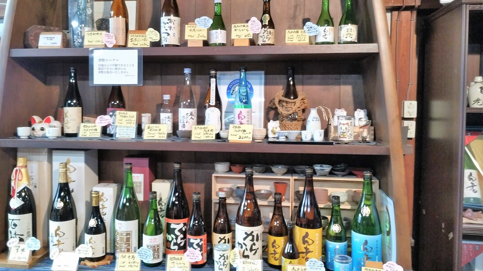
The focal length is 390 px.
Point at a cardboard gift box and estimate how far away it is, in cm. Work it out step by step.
Location: (78, 180)
Opposite edges: (74, 151), (82, 242)
Size in the image = √((82 - 74)² + (242 - 151)²) = 91 px
Actual size ≈ 39.9 cm
Distance = focal length × actual size / size in the image = 390 × 39.9 / 91 = 171.0 cm
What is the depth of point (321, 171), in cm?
159.4
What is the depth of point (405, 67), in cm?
172.5
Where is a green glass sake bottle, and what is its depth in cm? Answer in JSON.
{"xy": [366, 228], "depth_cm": 149.2}
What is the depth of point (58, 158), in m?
1.68
